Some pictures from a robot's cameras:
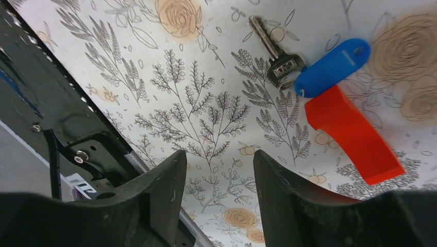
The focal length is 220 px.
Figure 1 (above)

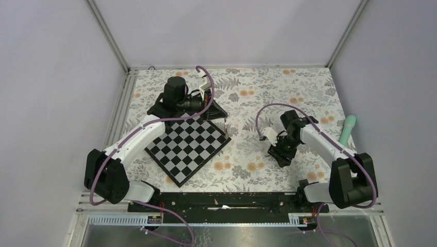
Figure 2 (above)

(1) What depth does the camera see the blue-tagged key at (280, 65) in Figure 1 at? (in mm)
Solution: 148 millimetres
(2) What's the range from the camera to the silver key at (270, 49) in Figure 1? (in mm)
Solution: 143 millimetres
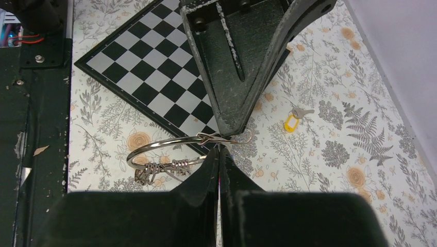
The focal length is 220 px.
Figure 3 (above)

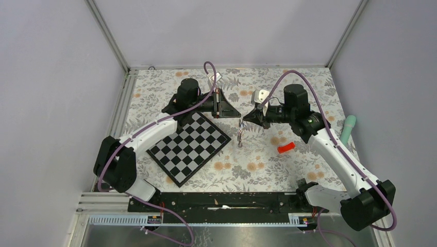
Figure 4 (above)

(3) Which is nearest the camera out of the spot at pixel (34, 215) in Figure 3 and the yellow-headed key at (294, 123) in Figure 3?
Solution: The spot at pixel (34, 215) in Figure 3
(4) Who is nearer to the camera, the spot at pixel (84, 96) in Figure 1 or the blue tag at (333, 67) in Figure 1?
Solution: The blue tag at (333, 67) in Figure 1
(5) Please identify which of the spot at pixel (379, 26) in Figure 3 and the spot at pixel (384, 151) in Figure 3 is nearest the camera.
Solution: The spot at pixel (384, 151) in Figure 3
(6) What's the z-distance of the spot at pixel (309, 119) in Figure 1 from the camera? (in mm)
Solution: 145 millimetres
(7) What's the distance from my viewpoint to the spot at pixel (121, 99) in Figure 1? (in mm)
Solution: 194 millimetres
